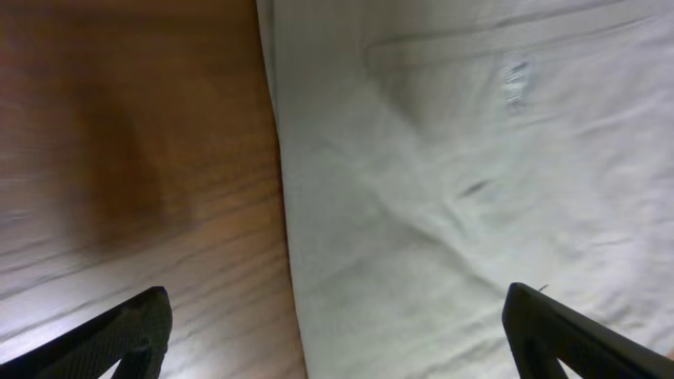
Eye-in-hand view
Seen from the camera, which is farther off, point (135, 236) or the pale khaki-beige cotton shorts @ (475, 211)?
The pale khaki-beige cotton shorts @ (475, 211)
